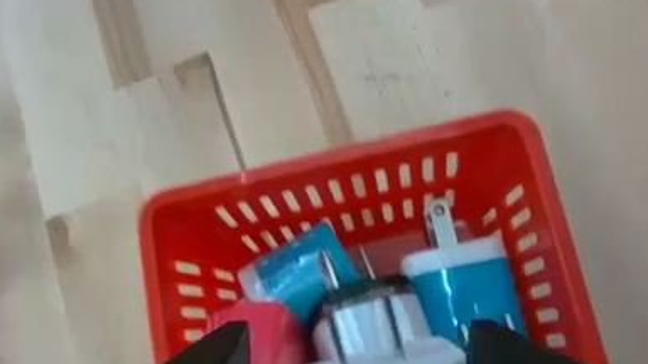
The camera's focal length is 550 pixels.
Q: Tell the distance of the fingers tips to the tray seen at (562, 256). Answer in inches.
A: approx. 2.4 inches
